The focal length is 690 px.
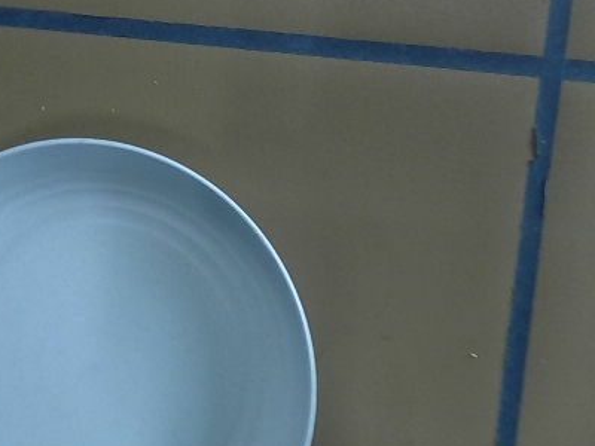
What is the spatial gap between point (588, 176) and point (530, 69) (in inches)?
2.01

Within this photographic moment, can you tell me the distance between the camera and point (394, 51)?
11.57 inches

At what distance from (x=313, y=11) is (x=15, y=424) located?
0.752 ft

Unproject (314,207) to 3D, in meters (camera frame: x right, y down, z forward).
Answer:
(0.007, -0.007, 0.294)

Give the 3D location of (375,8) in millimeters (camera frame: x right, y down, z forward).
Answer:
(33, -92, 295)

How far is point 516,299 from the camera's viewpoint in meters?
0.291

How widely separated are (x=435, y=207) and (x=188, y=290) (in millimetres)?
113

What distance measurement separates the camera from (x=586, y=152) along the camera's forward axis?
291 mm

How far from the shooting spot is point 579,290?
29.1 cm

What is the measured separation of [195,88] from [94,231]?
0.257 feet

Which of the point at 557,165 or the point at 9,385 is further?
the point at 9,385

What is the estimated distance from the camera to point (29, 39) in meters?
0.312

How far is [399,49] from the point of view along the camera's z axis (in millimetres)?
294

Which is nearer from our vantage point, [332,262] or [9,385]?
[332,262]

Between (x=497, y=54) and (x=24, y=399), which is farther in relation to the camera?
(x=24, y=399)

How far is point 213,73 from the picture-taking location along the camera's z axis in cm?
30.3

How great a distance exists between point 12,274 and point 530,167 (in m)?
0.234

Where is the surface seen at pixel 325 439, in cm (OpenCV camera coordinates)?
(1.2, 9.1, 29.0)

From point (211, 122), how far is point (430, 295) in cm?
12.0

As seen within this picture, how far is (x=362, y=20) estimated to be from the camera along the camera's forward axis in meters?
0.295

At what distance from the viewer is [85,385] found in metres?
0.310
